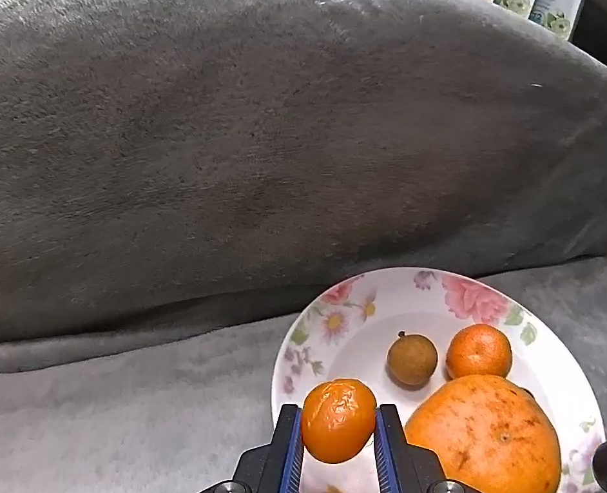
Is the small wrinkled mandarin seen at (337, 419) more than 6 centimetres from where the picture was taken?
yes
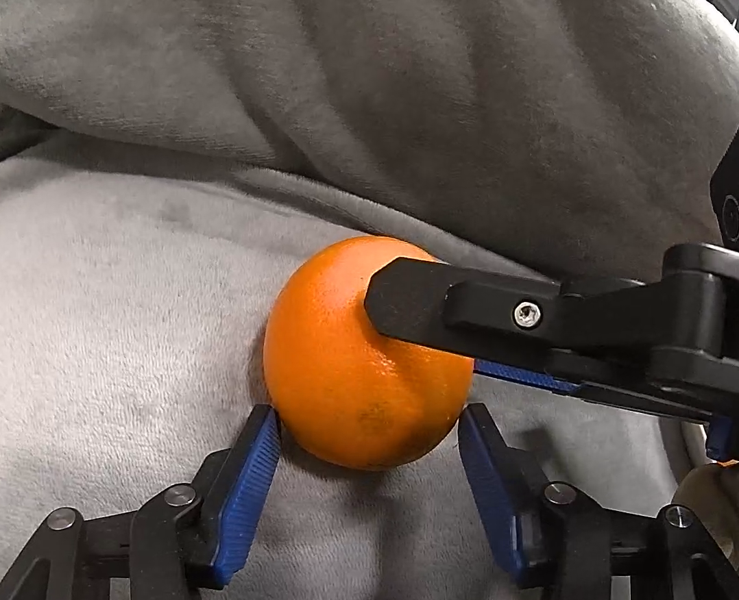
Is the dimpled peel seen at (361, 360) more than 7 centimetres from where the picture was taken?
yes
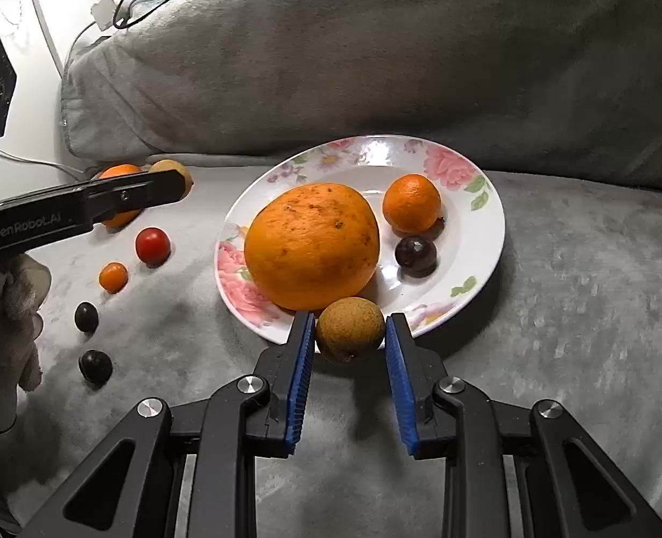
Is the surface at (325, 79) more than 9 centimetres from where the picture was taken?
yes
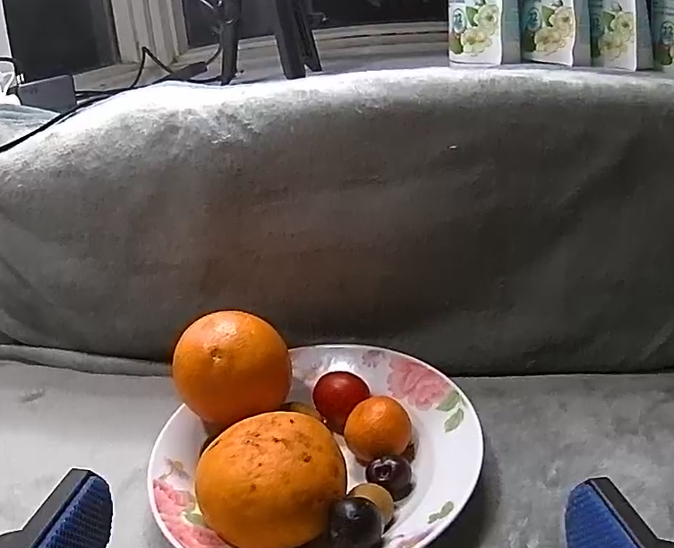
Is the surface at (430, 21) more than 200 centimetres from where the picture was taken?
no
